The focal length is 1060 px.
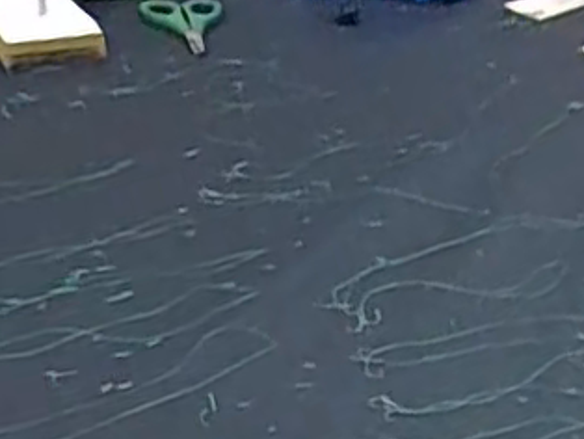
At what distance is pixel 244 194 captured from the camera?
0.604m

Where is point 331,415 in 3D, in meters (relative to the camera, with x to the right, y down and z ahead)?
(0.017, 0.084, 0.448)

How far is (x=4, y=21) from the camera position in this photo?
760 millimetres

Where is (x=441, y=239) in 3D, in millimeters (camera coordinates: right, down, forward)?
(82, 11, 579)

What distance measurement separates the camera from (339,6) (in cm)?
87.9

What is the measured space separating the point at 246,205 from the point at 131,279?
94mm

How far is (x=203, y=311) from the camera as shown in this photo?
0.497m

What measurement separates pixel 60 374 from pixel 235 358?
0.243ft

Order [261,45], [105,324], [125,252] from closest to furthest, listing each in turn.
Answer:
[105,324] → [125,252] → [261,45]

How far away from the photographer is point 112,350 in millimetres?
477

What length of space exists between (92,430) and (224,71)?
1.270 ft

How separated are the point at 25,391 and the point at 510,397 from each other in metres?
0.209

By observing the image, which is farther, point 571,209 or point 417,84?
point 417,84

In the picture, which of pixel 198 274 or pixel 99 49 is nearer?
pixel 198 274

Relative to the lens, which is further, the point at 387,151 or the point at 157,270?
the point at 387,151

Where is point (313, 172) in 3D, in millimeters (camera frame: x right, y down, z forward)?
(13, -28, 632)

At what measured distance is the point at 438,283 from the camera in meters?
0.543

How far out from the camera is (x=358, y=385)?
0.467 meters

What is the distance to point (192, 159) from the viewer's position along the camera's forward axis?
64.1 centimetres

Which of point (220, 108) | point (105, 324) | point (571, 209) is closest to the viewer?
point (105, 324)

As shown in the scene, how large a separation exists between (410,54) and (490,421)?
417mm

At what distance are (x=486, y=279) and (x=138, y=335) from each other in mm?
184

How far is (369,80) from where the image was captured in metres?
0.764
